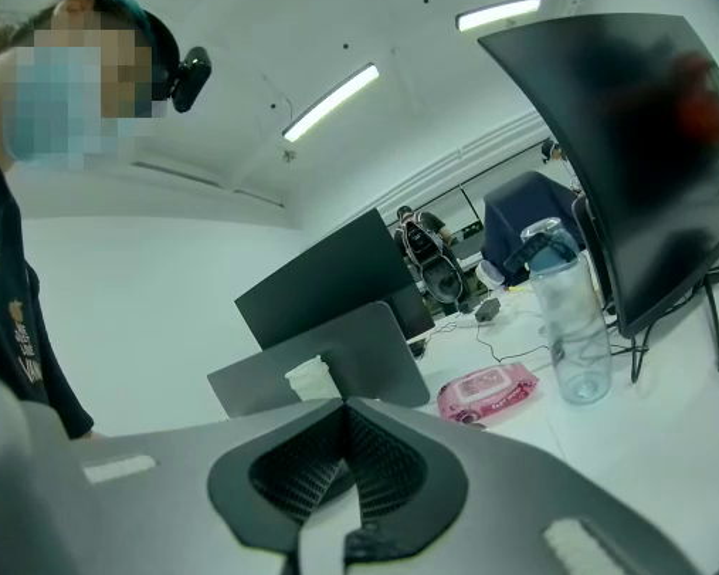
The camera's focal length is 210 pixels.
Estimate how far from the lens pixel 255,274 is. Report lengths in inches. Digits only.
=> 92.7
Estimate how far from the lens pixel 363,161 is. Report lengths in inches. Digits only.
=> 116.4
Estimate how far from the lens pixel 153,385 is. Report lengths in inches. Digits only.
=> 40.0
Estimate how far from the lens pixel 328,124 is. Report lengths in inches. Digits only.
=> 98.8
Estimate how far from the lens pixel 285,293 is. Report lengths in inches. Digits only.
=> 26.2
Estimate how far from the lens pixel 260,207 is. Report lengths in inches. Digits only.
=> 121.4
